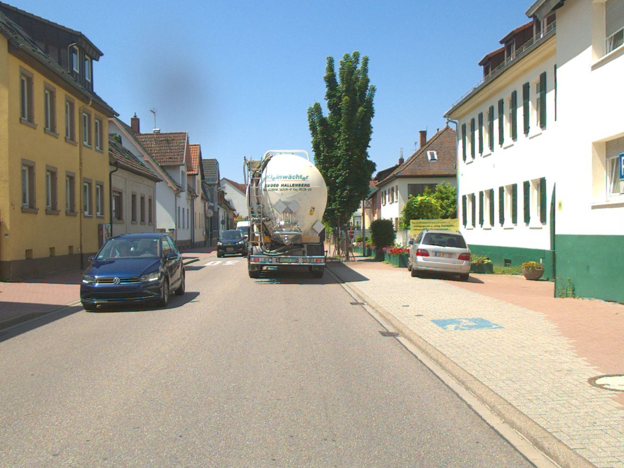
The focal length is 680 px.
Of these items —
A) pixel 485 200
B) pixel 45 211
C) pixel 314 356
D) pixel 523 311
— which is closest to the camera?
pixel 314 356

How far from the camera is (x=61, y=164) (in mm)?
24876

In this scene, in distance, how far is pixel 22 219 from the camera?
2095 cm

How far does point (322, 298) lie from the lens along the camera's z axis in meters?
16.2

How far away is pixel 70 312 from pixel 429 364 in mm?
8625

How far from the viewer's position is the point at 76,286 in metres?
19.9

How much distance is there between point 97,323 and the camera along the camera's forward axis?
1201 centimetres

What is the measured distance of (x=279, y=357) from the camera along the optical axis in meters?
8.48

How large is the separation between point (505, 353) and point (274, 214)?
1232cm

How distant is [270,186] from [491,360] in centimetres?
1276

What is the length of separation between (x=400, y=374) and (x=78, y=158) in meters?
22.3

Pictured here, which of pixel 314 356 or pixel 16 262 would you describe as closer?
pixel 314 356

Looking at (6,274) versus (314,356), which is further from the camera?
(6,274)

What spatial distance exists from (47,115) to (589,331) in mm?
20353

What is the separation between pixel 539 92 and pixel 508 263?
7237 millimetres

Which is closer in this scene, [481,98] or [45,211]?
[45,211]

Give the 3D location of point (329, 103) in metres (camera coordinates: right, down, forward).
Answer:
(0.81, -5.77, 31.41)

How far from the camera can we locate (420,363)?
8.07 m

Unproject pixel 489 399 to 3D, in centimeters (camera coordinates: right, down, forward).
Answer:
(166, 147, 637)

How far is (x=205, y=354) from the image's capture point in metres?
8.65

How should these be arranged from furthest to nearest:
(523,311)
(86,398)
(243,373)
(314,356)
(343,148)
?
(343,148) → (523,311) → (314,356) → (243,373) → (86,398)

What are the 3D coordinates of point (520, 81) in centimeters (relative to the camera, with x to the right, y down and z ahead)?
(838, -586, 2736)

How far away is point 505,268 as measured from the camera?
2715 cm
